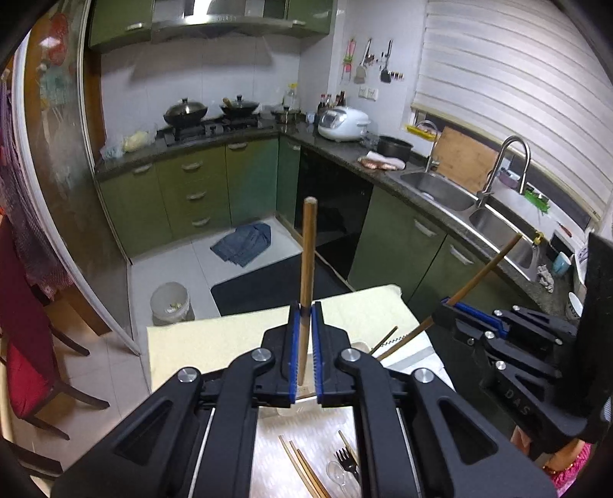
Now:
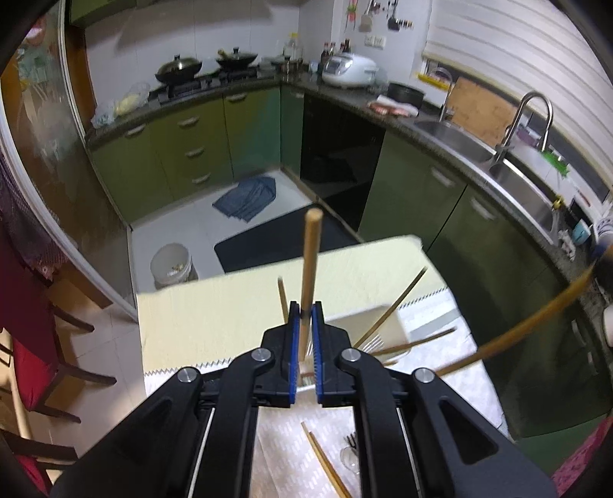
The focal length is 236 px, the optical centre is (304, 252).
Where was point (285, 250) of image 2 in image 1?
[278, 296]
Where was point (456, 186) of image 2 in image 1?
[437, 236]
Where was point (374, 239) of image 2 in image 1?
[359, 289]
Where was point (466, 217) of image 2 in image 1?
[446, 263]
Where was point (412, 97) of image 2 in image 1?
[400, 149]
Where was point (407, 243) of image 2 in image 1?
[387, 291]
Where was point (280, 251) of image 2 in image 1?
[273, 296]
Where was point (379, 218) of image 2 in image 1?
[367, 266]
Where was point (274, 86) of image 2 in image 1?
[273, 136]
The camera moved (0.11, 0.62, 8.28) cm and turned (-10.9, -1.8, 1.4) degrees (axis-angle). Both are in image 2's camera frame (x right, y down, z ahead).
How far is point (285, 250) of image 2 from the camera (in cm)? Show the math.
Match in image 1: (278, 296)
Lens distortion: small
Without the rotation = (278, 296) rotated by (10.9, 1.8, -1.4) degrees = (286, 251)
Parallax in x = 286 - 285 = 1 px, too small to triangulate
Depth: about 137.0 cm
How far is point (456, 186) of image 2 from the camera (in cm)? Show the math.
Match in image 1: (437, 236)
Lens distortion: too large to triangulate
Depth: about 67.7 cm
